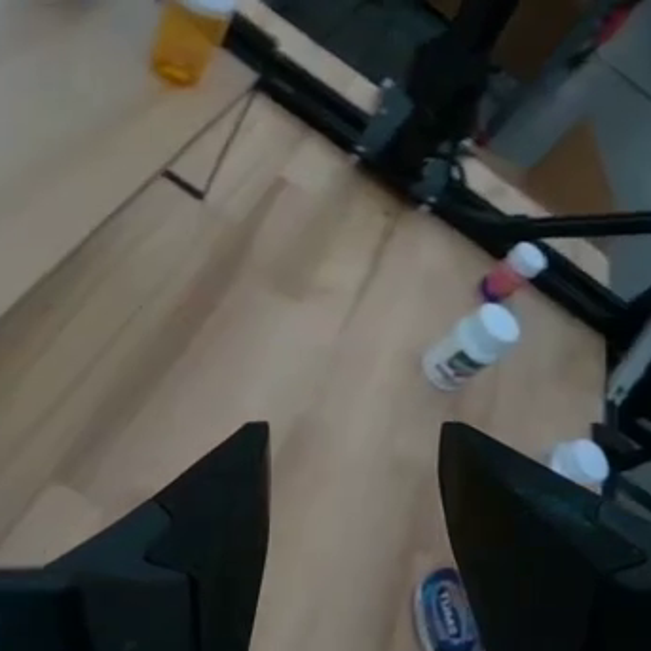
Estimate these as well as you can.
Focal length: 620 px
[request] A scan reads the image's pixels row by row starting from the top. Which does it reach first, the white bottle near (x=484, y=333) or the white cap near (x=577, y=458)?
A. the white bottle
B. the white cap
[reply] A.
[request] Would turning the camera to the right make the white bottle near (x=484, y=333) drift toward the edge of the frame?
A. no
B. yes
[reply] A.
